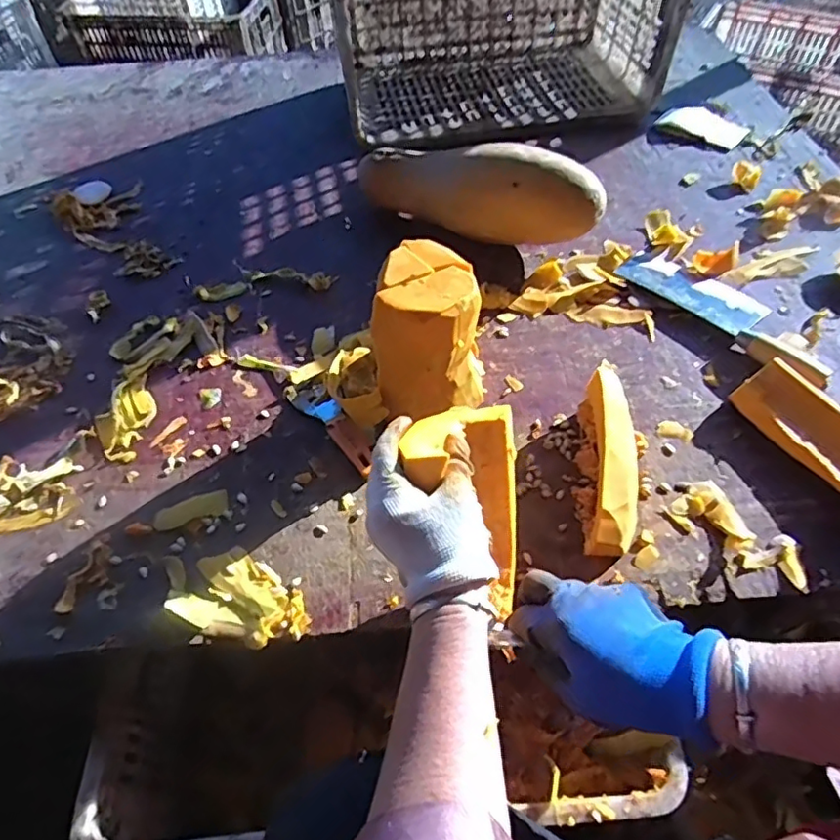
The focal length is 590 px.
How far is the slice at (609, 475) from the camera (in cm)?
56.9
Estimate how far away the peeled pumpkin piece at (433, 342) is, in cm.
60.8
